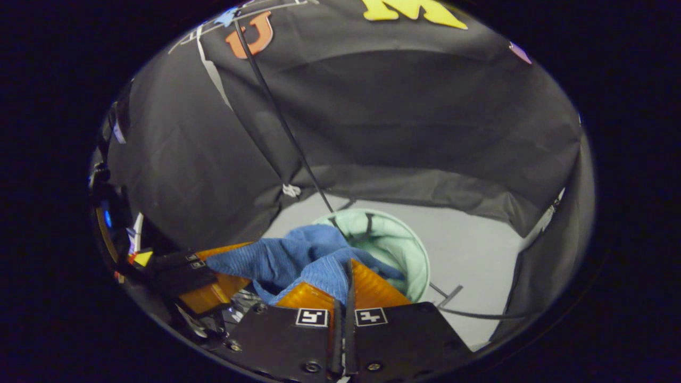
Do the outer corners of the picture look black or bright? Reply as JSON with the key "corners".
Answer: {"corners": "black"}
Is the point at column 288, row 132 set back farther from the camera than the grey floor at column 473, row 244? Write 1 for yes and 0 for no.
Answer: 0
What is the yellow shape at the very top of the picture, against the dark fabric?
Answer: A letter, M or W
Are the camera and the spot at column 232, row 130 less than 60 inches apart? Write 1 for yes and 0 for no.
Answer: 1
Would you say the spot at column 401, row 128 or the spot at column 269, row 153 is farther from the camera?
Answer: spot at column 269, row 153
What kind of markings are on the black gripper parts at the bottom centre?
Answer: Black-and-white square tags
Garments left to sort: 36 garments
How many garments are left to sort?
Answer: There are 36 garments left to sort.
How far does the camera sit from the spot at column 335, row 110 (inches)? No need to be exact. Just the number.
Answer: 24
